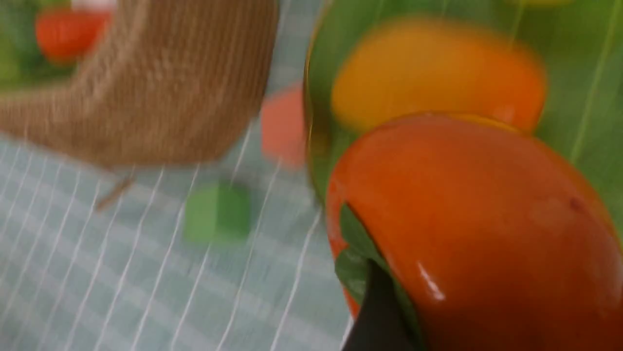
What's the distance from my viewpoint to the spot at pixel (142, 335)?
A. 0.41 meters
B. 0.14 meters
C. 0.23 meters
A
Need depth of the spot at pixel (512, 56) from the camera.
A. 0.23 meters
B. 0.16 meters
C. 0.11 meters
A
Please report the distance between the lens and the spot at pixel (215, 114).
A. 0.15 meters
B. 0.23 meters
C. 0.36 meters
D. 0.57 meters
C
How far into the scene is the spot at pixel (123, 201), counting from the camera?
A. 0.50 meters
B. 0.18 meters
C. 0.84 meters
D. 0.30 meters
A
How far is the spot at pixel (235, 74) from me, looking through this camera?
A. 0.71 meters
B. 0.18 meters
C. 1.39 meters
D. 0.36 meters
D
